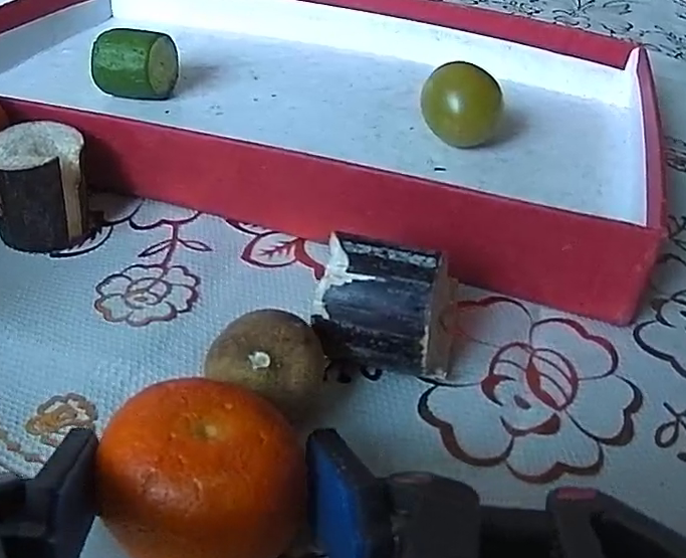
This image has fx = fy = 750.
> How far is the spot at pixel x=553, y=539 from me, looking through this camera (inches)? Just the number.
3.3
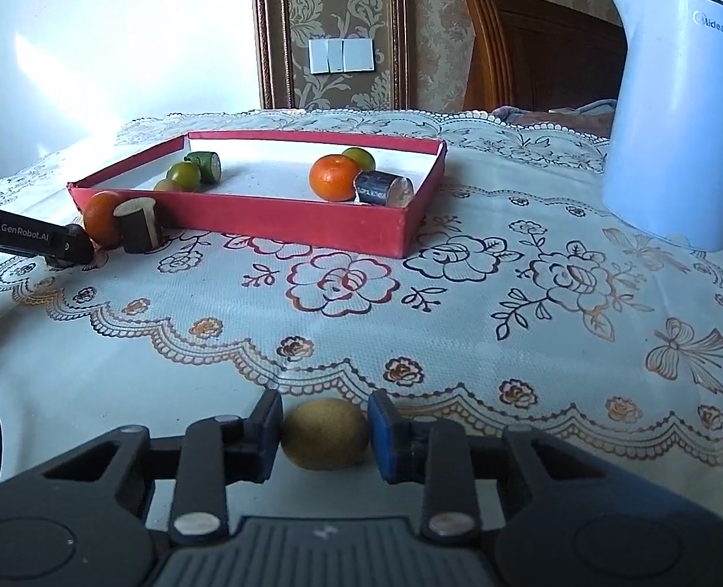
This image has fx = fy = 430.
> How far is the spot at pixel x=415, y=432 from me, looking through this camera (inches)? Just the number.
3.8
